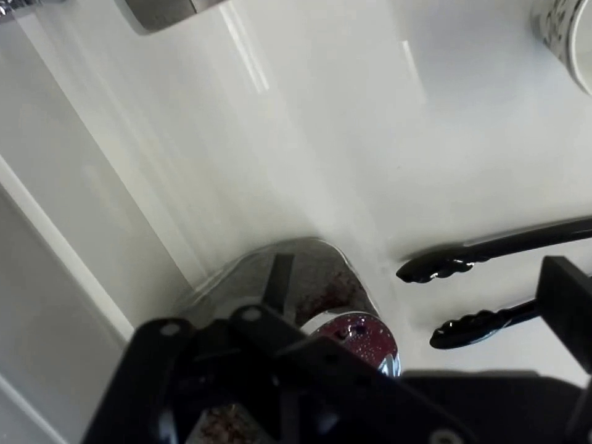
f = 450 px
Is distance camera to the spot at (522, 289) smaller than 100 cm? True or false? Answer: True
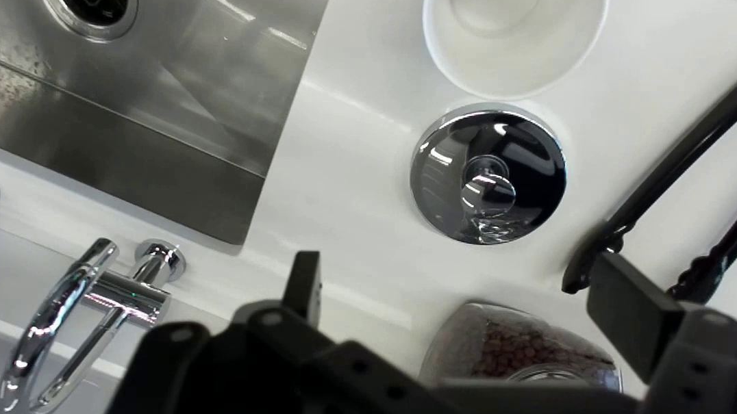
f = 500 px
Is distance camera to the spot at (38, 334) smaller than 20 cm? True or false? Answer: False
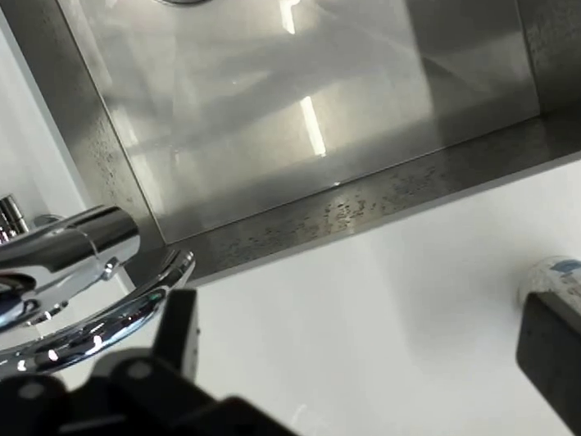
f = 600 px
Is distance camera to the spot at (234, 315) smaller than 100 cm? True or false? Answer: True
